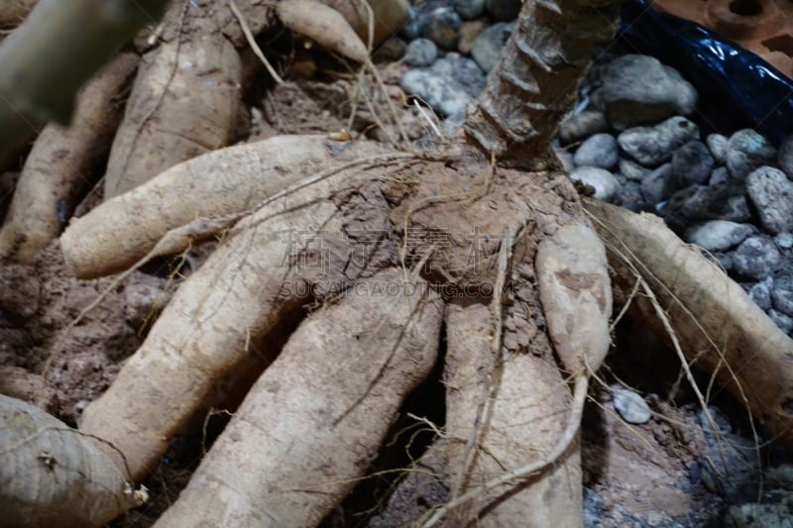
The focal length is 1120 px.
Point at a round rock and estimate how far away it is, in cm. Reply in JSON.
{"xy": [643, 91], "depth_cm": 89.3}
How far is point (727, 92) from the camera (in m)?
0.852
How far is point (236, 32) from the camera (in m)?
0.927
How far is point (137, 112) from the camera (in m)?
0.881
